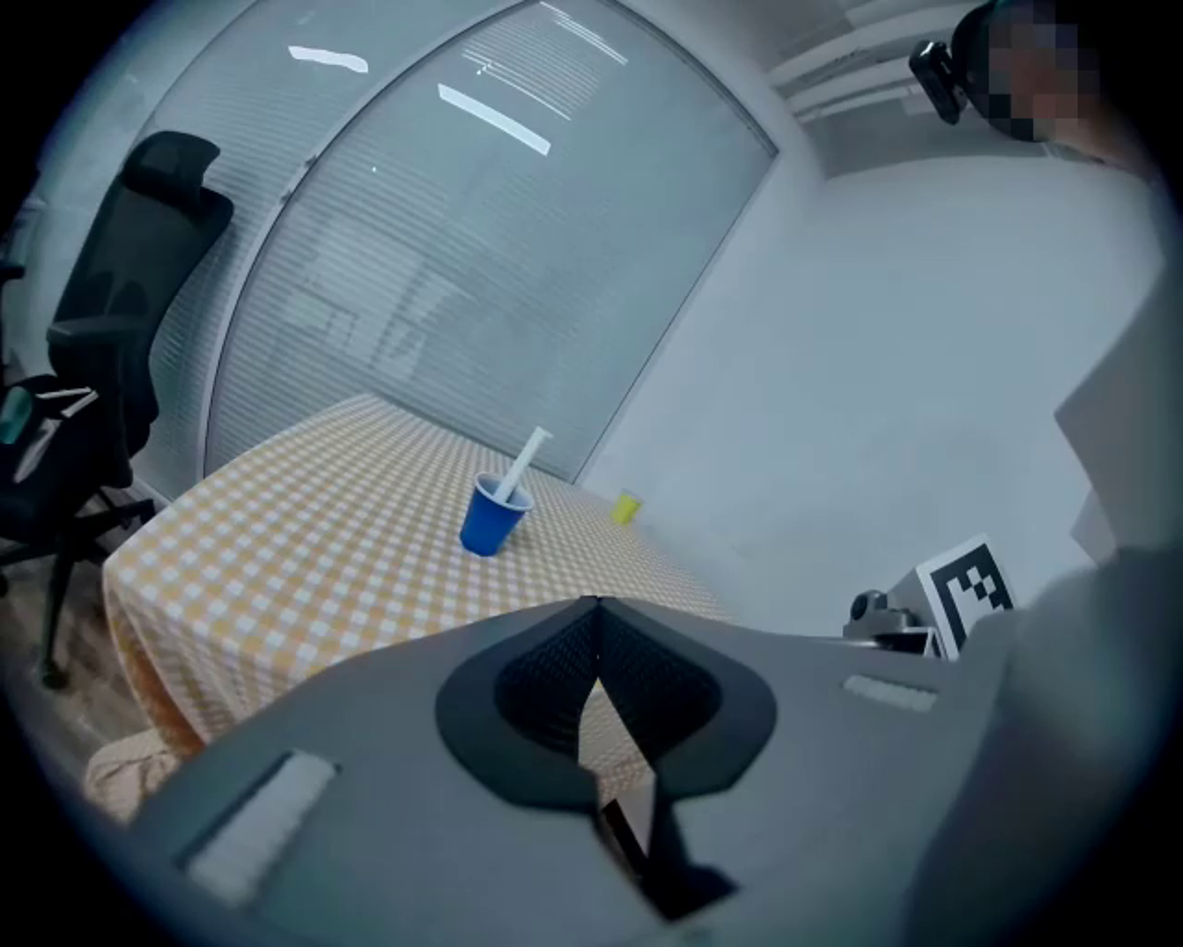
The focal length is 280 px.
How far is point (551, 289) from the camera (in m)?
0.64
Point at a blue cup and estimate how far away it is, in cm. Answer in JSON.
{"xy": [490, 520], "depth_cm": 27.9}
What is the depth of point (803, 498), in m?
0.50
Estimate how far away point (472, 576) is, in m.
0.26
